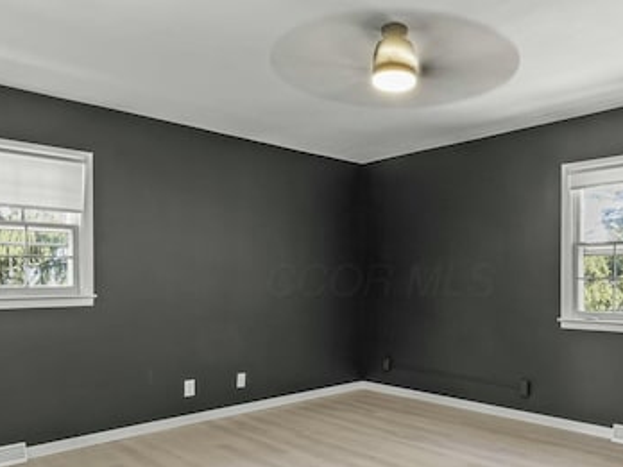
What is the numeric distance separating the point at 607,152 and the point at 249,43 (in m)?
2.70

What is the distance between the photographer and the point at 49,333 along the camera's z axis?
12.9 ft

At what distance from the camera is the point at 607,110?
12.7ft

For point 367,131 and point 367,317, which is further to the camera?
point 367,317

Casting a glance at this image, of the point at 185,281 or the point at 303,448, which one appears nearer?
the point at 303,448

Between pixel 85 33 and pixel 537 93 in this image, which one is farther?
pixel 537 93

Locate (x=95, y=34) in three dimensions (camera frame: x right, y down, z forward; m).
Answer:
(-1.12, -1.04, 3.13)

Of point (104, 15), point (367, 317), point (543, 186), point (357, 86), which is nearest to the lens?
point (104, 15)

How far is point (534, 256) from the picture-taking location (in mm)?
4259

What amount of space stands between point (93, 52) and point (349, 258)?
125 inches

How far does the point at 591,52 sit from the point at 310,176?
9.94 ft

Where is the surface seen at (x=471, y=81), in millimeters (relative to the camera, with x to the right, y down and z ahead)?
(1059, -984, 3471)

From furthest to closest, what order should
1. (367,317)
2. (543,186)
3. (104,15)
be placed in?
(367,317) → (543,186) → (104,15)

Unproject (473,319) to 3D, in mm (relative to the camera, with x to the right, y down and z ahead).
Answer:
(1495, 790, 4693)

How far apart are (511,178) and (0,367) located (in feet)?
13.3

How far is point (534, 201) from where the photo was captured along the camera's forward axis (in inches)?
169

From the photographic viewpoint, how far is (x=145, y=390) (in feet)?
14.1

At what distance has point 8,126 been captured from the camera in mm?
3892

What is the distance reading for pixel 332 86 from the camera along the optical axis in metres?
3.67

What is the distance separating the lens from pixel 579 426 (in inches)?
149

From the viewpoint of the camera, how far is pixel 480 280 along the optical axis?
467 centimetres

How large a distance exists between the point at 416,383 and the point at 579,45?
3.43 meters

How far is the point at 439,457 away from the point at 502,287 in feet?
5.62
